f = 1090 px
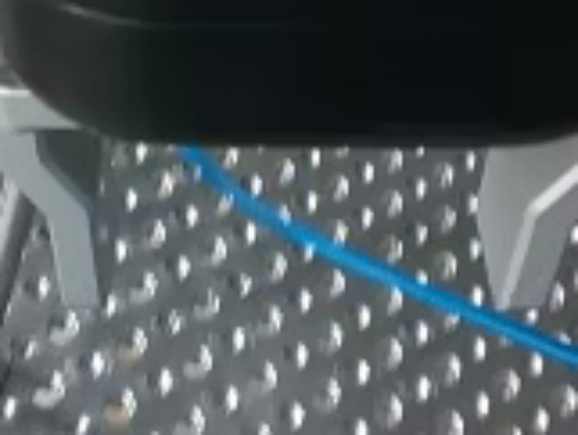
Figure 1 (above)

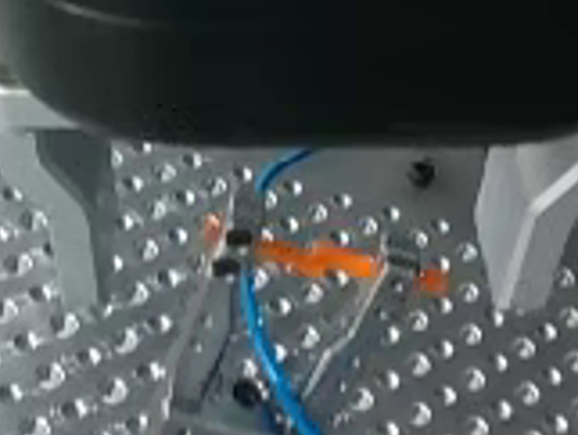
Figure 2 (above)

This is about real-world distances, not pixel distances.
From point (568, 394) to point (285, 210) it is 12.0cm.
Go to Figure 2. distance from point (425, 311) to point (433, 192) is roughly 6.3cm
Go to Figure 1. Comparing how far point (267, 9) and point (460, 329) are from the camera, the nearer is point (267, 9).
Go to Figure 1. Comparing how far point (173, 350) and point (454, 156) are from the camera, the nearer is point (173, 350).
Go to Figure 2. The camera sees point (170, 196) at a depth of 39.8cm.
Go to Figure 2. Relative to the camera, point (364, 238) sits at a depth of 41.1cm.
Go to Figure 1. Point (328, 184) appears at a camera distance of 37.3cm.
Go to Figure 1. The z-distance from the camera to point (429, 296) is 34.8cm.
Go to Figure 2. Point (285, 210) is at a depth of 41.0cm.
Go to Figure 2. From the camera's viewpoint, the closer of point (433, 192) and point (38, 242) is point (38, 242).
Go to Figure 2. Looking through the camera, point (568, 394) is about 38.8cm away.
